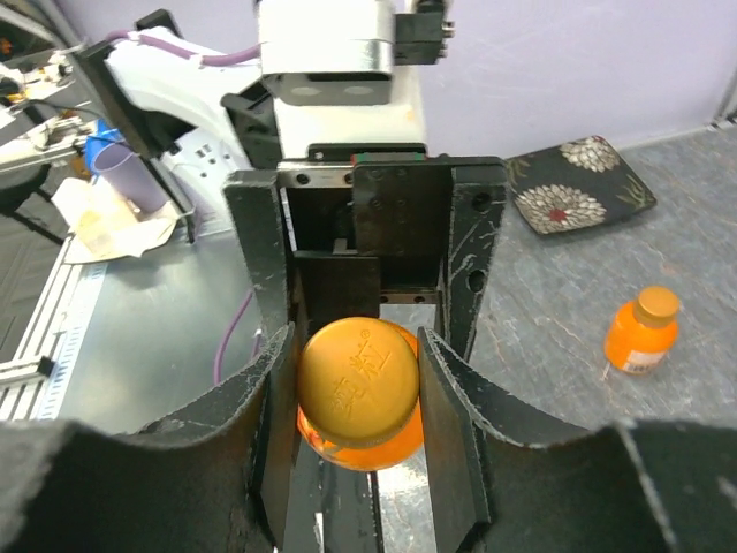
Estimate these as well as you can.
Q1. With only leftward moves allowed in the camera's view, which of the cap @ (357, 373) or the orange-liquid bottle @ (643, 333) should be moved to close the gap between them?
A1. the orange-liquid bottle

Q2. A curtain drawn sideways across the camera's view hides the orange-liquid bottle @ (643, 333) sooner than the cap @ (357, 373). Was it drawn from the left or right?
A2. right

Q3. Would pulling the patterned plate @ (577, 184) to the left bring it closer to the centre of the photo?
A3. yes

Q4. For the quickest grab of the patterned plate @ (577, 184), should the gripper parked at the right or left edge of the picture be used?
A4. right

